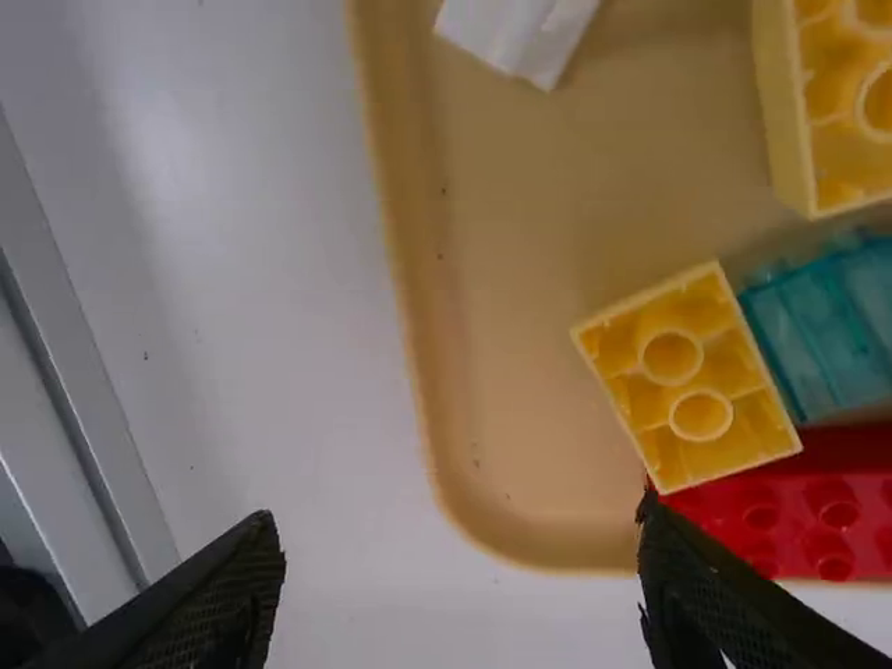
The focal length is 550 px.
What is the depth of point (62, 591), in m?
0.170
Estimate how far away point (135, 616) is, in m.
0.060
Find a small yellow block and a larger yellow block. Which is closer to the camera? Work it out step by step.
Small yellow block: at (686, 377), depth ≈ 11.6 cm
Larger yellow block: at (836, 105), depth ≈ 9.2 cm
Compare the depths: 9.2 < 11.6
Closer to the camera: larger yellow block
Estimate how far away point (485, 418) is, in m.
0.156
